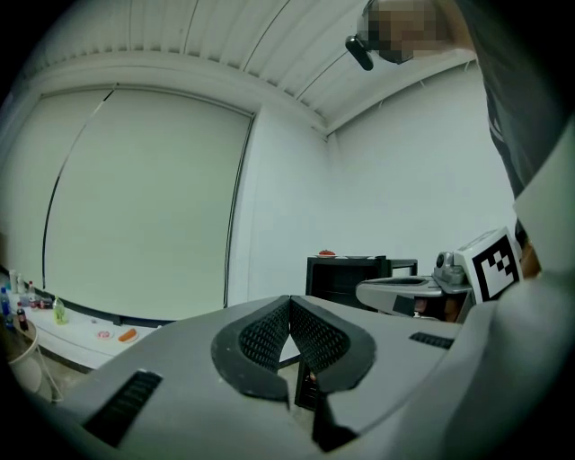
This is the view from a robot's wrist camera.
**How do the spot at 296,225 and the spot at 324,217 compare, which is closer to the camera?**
the spot at 296,225

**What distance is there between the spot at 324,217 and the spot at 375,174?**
about 0.68 m

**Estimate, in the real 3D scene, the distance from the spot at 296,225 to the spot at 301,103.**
about 1.56 m

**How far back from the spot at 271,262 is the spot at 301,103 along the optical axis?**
about 0.34 m

